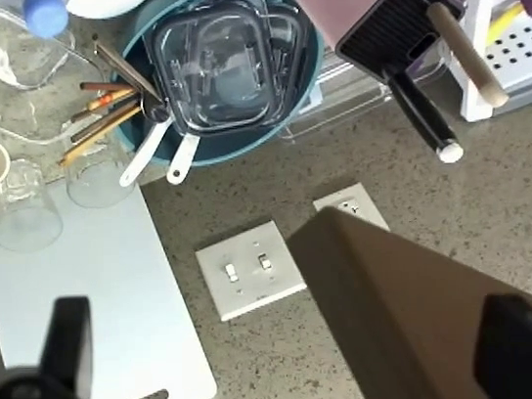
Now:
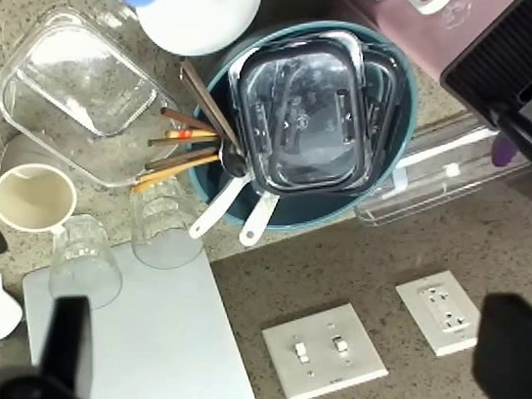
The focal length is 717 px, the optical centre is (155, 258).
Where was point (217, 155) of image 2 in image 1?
[138, 107]
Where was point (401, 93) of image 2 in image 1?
[307, 36]
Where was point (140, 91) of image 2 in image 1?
[58, 46]
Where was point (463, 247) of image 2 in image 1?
[372, 158]
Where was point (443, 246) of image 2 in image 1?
[355, 158]
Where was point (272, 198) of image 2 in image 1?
[194, 138]
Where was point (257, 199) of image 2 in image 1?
[181, 140]
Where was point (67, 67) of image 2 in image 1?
out of view
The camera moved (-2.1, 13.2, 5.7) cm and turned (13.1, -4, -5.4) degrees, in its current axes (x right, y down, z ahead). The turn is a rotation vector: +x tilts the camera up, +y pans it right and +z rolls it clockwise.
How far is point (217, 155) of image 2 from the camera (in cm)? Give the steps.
In image 1: (138, 107)
Lens distortion: small
With the camera's turn undone = (138, 107) rotated by (-13.1, 4, 5.4) degrees = (194, 274)
Shift in y = 274 - 155 = 119 px
Pixels from centre = 274 - 258 = 16 px
Depth = (focal length * move down - pixels from centre * move ahead) / shift = (717 * 13.2 - 16 * 5.7) / 119 = (9464.4 - 91.2) / 119 = 9373.2 / 119 = 78.8 cm
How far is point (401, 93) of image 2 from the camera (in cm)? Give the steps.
In image 1: (307, 36)
Lens distortion: small
With the camera's turn undone = (307, 36) rotated by (-13.1, 4, 5.4) degrees = (365, 221)
Shift in y = 221 - 93 = 128 px
Pixels from centre = 221 - 258 = -37 px
Depth = (focal length * move down - pixels from centre * move ahead) / shift = (717 * 13.2 - (-37) * 5.7) / 128 = (9464.4 - (-210.9)) / 128 = 9675.3 / 128 = 75.6 cm
